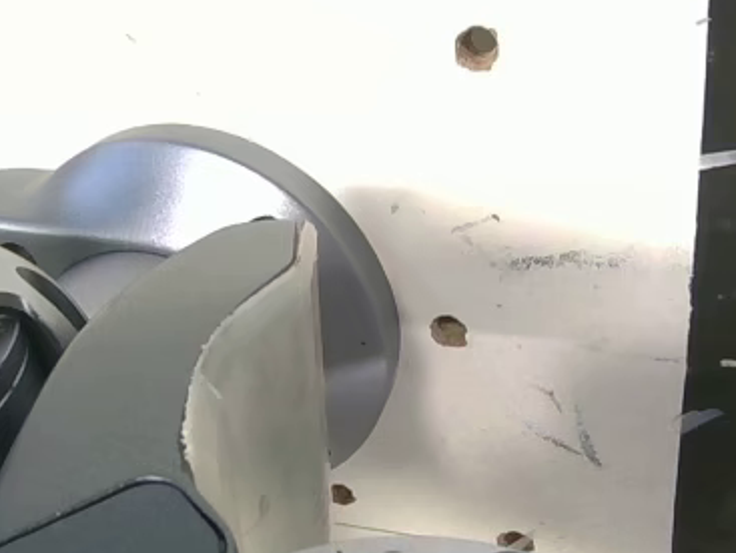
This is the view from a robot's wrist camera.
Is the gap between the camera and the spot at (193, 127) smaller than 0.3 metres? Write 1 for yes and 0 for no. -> 1
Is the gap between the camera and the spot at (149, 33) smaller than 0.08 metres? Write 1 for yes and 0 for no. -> 0
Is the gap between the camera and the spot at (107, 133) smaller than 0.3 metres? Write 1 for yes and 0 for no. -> 1
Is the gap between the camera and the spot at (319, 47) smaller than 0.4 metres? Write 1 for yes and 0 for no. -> 1
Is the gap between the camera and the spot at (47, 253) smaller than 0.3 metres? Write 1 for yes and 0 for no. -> 1
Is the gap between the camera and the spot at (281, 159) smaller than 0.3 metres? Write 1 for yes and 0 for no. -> 1
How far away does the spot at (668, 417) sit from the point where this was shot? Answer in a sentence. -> From the look of it, the spot at (668, 417) is 0.188 metres from the camera.
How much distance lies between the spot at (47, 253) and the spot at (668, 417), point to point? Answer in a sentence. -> Going straight from the spot at (47, 253) to the spot at (668, 417) covers 0.154 metres.
